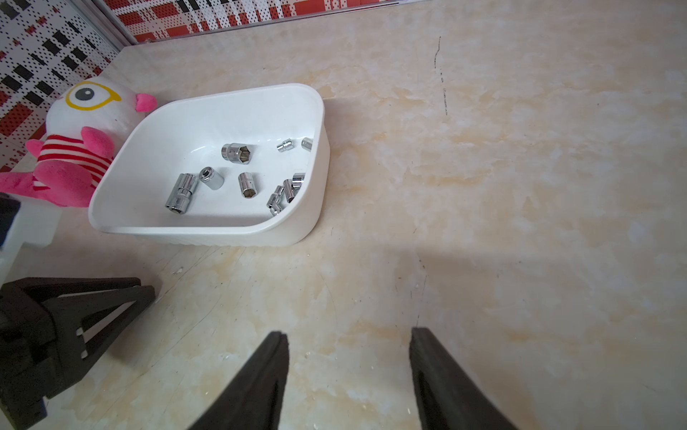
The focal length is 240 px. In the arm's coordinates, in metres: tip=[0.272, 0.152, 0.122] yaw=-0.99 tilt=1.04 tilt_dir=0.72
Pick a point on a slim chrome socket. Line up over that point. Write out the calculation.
Slim chrome socket: at (247, 185)
Going straight down, the gripper lands at: (379, 361)
Offset right in the picture ≈ -0.143 m
Offset up in the picture ≈ 0.166 m
Picture right, in the arm's axes = (cos(yaw), sin(yaw)) = (cos(-0.99), sin(-0.99)) = (0.549, -0.836)
Picture up, in the arm's axes = (-sin(yaw), cos(yaw)) = (0.836, 0.549)
Move = offset right · picture right + offset up · picture up = -0.143 · (0.549, -0.836) + 0.166 · (0.836, 0.549) = (0.060, 0.211) m
New position = tip + move = (0.272, 0.152) + (0.060, 0.211) = (0.332, 0.363) m
Distance to move = √(0.060² + 0.211²) = 0.219 m
Lined up before moving (within 0.02 m)? 0.219 ≥ 0.02, so no
